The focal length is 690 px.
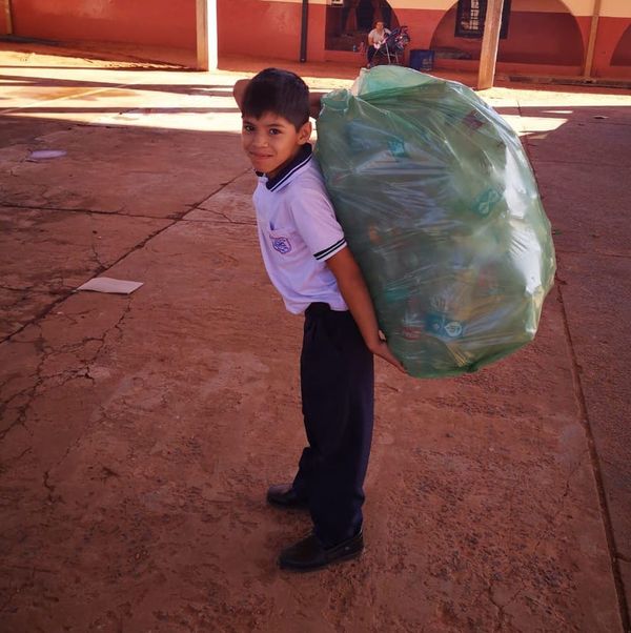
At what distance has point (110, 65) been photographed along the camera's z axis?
15164 millimetres

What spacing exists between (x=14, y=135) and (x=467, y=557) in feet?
22.9

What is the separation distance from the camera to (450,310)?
162cm

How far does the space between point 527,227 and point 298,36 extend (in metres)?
18.1

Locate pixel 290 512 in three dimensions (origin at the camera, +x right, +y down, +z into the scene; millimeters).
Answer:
(-77, 609, 2158)

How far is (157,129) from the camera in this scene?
810 centimetres

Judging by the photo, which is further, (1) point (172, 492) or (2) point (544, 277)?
(1) point (172, 492)

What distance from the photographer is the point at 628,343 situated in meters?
3.32

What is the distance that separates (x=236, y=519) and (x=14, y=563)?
0.62m

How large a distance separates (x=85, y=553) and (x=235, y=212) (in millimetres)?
3443

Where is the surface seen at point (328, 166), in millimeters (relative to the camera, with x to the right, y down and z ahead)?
(31, -354, 1640)

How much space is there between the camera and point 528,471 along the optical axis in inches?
93.4

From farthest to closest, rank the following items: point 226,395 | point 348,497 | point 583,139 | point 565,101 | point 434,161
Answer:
point 565,101 → point 583,139 → point 226,395 → point 348,497 → point 434,161

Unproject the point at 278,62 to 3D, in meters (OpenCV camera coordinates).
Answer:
(-0.97, -6.62, 18.11)

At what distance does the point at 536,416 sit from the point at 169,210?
3.25 meters

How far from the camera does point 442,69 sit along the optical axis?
18250 millimetres

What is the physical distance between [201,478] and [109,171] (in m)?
4.44

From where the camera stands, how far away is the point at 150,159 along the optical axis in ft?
21.7

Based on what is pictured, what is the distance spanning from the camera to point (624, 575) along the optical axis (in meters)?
1.93

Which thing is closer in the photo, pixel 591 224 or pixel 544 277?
pixel 544 277

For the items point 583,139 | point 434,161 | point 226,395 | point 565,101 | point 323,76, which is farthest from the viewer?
point 323,76

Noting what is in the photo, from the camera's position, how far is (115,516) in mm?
2090

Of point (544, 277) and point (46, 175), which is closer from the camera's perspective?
point (544, 277)
